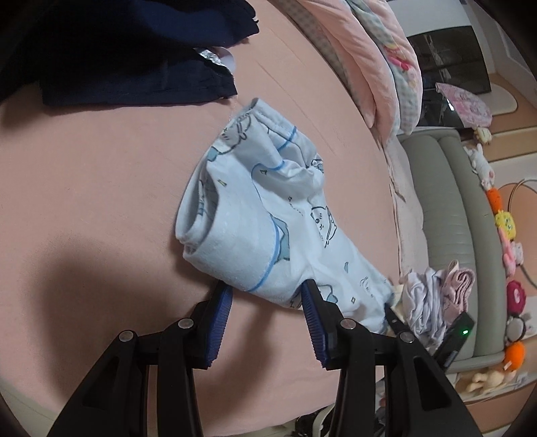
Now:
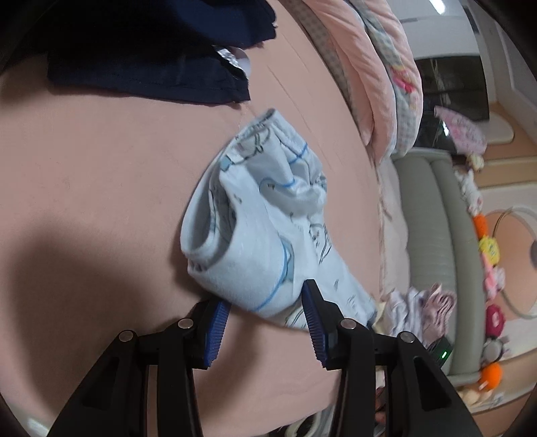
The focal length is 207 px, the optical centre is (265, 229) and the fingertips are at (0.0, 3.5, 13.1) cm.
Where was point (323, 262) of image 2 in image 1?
[329, 244]
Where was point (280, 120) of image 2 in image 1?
[265, 108]
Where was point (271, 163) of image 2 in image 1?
[257, 148]
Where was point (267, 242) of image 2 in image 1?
[255, 220]
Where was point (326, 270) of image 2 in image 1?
[333, 252]
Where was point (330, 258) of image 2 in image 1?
[336, 240]
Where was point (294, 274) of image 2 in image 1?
[291, 254]
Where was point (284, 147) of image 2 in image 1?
[273, 133]
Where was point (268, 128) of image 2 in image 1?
[249, 116]
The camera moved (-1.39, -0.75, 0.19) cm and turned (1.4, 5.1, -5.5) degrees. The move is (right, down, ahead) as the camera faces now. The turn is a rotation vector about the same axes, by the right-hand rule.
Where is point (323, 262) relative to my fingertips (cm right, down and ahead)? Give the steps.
Match in image 1: (329, 244)
Lens distortion: small
Corrected for the turn = (329, 244) rotated by (-1.4, -5.1, 5.5) degrees = (308, 254)
Disparity in x = 308 - 323 = -15 px
Pixels from centre = 308 - 265 = 43 px
Depth = (focal length * move right - pixels from centre * move ahead) / disparity = (207 * (-1.39) - 43 * 0.19) / (-15) = (-287.73 - 8.17) / (-15) = -295.9 / (-15) = 19.7 cm
Right of the camera ≈ 5.7 cm
Down from the camera ≈ 3.2 cm
From the fingertips = (right, down, depth) - fingertips = (5.7, 3.2, 19.7) - (0.0, 3.5, 13.1) = (5.7, -0.3, 6.6) cm
Between the fingers? no
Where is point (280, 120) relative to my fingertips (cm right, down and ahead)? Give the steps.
Match in image 1: (265, 108)
Lens distortion: noticeable, but triangulation still works here
Corrected for the turn = (265, 108) rotated by (-1.4, -5.1, 5.5) degrees = (258, 114)
Disparity in x = 258 - 280 = -22 px
Pixels from centre = 258 - 265 = -7 px
Depth = (focal length * move right - pixels from centre * move ahead) / disparity = (207 * (-1.39) - (-7) * 0.19) / (-22) = (-287.73 - (-1.33)) / (-22) = -286.4 / (-22) = 13.0 cm
Right of the camera ≈ 1.1 cm
Down from the camera ≈ -7.6 cm
From the fingertips = (right, down, depth) - fingertips = (1.1, -7.6, 13.0) - (0.0, 3.5, 13.1) = (1.1, -11.1, -0.1) cm
Between the fingers? no
